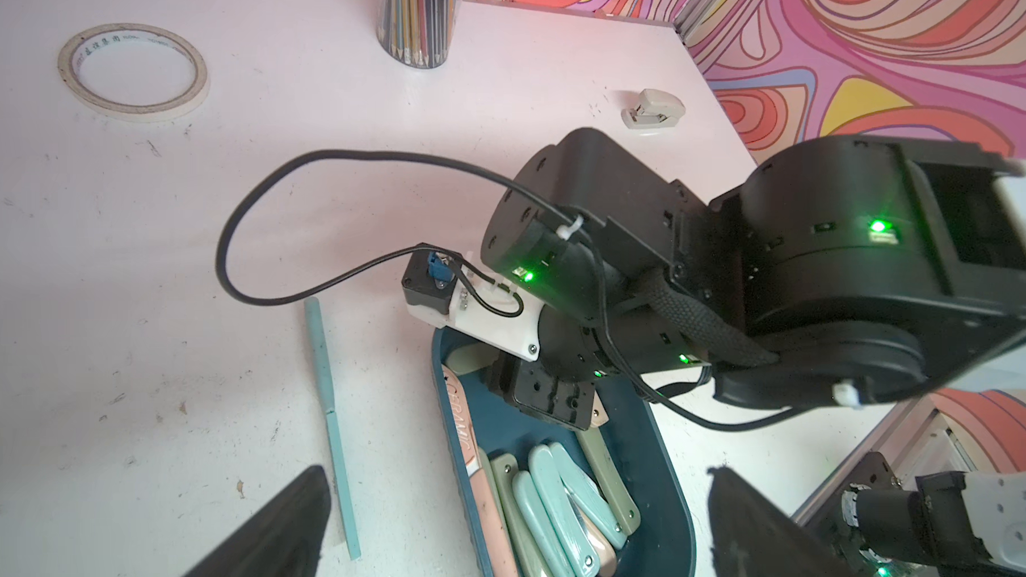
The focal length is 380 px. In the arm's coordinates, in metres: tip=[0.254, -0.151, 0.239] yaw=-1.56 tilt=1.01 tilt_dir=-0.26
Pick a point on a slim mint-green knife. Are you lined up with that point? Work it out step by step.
Slim mint-green knife: pixel (330, 421)
Spot straight below the gripper: (394, 487)
Gap right in the picture ≈ -0.052 m
Gap up in the picture ≈ 0.040 m
Picture right, in the arm's axes = (cos(yaw), sin(yaw)) = (cos(-1.56), sin(-1.56)) = (0.011, -1.000)
Picture up, in the arm's axes = (-sin(yaw), cos(yaw)) = (1.000, 0.011)
Move = gap right × picture right + gap up × picture up = -0.052 × (0.011, -1.000) + 0.040 × (1.000, 0.011) = (0.039, 0.052) m
Goal = tip + move = (0.254, -0.151) + (0.039, 0.052) = (0.293, -0.099) m
Length of the move = √(0.039² + 0.052²) = 0.065 m
Lined up (within 0.02 m)? 0.065 ≥ 0.02, so no
